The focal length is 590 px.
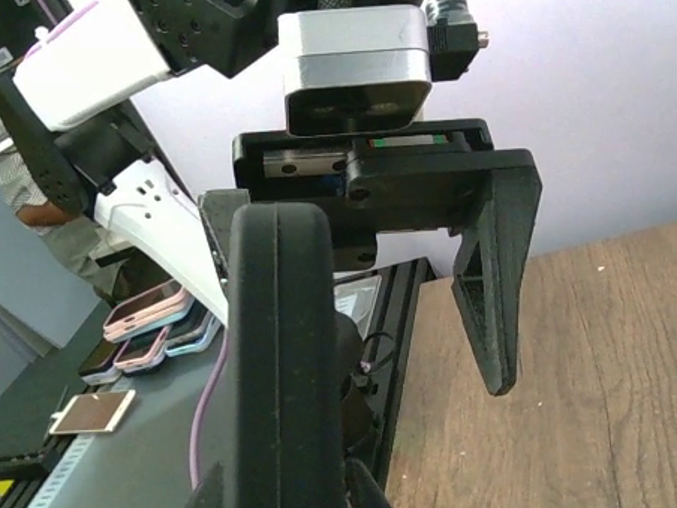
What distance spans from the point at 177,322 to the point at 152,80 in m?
0.59

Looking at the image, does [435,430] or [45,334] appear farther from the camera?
[45,334]

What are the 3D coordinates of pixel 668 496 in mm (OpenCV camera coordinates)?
(224, 165, 404)

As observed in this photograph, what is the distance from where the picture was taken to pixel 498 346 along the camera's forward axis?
0.679 ft

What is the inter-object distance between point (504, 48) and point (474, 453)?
41.9 cm

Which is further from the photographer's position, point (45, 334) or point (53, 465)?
point (45, 334)

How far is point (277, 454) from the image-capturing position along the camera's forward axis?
60 mm

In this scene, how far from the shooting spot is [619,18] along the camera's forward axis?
611mm

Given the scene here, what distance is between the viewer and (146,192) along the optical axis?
485 mm

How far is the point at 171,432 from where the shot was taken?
0.71m

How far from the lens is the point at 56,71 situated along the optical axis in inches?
15.58

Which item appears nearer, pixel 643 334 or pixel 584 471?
pixel 584 471

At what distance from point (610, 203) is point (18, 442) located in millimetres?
2621

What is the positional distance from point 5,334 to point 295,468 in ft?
11.88

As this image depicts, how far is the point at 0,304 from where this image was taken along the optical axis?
305.3 centimetres

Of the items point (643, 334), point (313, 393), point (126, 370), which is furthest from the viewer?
point (126, 370)

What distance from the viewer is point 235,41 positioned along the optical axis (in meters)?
0.28

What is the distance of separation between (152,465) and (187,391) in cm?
12.4

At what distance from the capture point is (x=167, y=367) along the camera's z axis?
0.86 metres

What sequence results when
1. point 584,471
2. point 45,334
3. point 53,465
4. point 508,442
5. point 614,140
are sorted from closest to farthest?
point 584,471, point 508,442, point 614,140, point 53,465, point 45,334

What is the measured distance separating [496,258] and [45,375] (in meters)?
3.24

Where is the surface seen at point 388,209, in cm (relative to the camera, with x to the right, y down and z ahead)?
(2.0, -1.8, 24.8)

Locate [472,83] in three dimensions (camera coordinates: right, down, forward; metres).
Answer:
(0.148, -0.189, 0.674)
